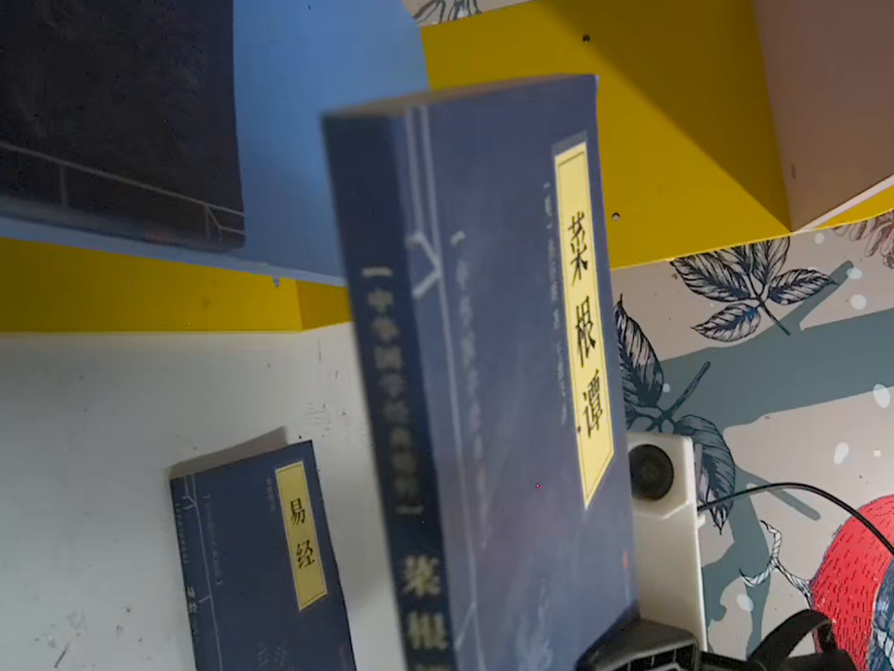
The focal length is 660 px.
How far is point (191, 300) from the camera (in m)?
0.396
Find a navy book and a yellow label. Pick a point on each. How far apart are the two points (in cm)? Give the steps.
Navy book: pixel (481, 591), depth ≈ 11.5 cm
Yellow label: pixel (293, 485), depth ≈ 46.5 cm
Difference in the image plane ≈ 17.8 cm
Depth difference = 46.5 - 11.5 = 35.0 cm
Straight-line distance = sqrt(difference in the image plane^2 + depth difference^2) = sqrt(17.8^2 + 35.0^2) = 39.3 cm
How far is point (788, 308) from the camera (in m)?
0.770
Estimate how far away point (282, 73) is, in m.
0.269
